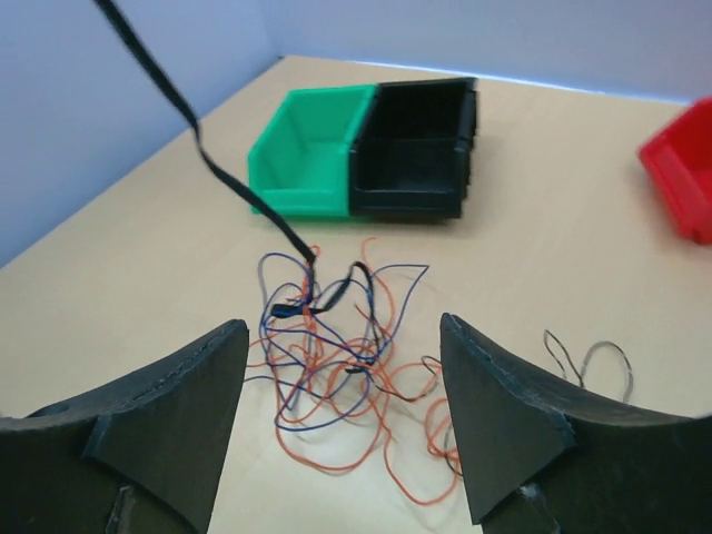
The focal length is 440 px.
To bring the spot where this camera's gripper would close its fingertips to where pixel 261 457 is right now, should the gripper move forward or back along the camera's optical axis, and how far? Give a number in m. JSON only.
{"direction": "forward", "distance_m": 0.198}

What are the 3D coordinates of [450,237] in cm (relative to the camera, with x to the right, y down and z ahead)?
(9.5, -3.4, 45.6)

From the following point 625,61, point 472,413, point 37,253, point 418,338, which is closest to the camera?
point 472,413

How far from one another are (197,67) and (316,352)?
0.629m

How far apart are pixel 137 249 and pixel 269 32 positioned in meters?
0.555

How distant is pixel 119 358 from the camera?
446 millimetres

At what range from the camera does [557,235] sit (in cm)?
42.6

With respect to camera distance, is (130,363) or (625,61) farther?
(625,61)

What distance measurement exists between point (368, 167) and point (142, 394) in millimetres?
440

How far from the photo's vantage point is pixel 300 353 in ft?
1.323

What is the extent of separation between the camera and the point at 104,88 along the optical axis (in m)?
0.673

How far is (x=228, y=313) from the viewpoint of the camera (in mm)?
454

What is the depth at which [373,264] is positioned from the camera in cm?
45.5

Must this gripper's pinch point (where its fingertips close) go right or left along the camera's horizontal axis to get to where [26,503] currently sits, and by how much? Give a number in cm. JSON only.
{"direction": "left", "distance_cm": 3.7}

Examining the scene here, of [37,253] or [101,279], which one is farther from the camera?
[37,253]

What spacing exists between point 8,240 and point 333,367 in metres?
0.570

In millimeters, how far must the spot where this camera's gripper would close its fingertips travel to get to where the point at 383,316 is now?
264

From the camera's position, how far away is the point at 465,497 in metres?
0.298

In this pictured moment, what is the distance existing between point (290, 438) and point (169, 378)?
28.5 centimetres

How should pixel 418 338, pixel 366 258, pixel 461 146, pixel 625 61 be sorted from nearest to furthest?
pixel 418 338 < pixel 461 146 < pixel 366 258 < pixel 625 61

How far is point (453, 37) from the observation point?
2.113ft

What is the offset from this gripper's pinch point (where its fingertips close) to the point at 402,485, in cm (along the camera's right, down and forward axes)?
(3.7, 13.5, 16.3)

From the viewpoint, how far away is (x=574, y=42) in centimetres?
54.9

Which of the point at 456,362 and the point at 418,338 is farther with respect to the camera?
the point at 418,338

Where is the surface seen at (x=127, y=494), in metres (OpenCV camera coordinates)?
(-0.038, 0.037, 0.072)

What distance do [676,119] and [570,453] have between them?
0.470m

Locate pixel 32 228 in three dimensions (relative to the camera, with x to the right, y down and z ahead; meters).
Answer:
(-0.494, -0.063, 0.660)
